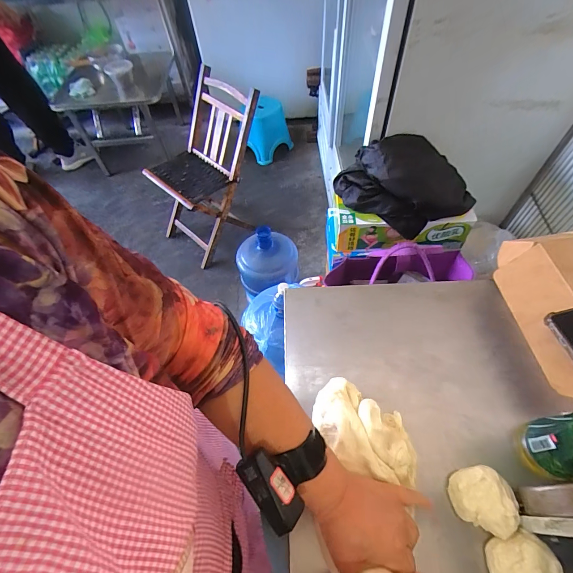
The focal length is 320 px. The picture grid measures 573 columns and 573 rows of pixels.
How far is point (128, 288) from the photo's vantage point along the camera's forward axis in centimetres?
23.2

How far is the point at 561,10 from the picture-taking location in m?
0.686

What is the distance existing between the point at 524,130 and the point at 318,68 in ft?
3.931

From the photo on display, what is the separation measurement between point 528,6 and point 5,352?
1038mm

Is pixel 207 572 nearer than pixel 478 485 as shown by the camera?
Yes

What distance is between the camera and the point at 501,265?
20.93 inches

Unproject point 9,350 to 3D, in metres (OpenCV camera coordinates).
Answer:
(-0.131, 0.030, 0.151)

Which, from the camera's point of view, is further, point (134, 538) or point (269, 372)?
point (269, 372)

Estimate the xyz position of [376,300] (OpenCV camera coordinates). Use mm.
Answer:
(161, 24, 571)

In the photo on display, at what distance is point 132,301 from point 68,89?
191.5 cm

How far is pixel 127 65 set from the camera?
1.641 metres

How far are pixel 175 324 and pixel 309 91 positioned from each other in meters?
2.077

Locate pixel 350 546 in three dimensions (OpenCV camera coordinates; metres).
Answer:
(0.063, 0.258, 0.316)

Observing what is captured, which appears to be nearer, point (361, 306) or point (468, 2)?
point (361, 306)

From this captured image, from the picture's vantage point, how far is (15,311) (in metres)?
0.163

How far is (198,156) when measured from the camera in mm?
1472

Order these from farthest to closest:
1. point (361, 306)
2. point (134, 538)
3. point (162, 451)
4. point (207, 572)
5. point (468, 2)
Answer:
point (468, 2) > point (361, 306) > point (207, 572) > point (162, 451) > point (134, 538)

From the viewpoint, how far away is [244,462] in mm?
304

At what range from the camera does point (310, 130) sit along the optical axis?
225.2cm

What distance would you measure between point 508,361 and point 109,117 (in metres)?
2.593

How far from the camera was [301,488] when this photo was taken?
1.071 feet

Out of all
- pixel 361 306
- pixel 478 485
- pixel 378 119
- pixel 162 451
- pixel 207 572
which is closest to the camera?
pixel 162 451

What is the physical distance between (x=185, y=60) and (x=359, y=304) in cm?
204.2
